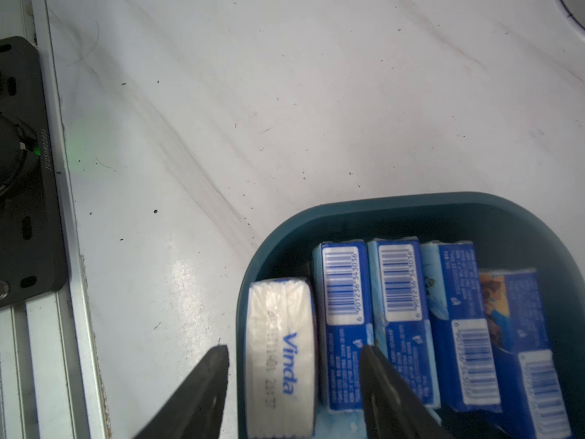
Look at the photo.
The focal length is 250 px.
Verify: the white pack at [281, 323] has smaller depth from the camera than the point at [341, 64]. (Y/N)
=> Y
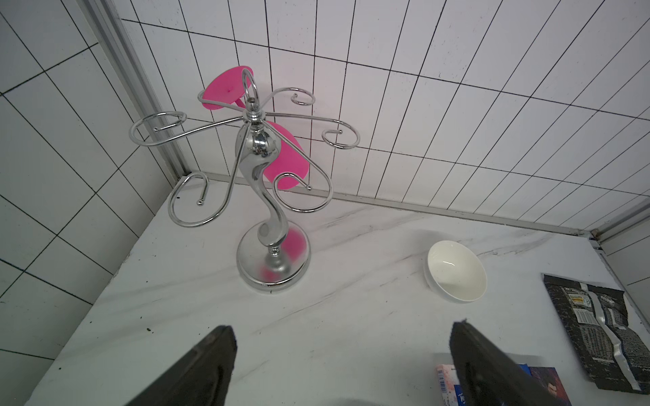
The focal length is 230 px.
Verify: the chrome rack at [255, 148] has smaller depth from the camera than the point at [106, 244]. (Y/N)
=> Y
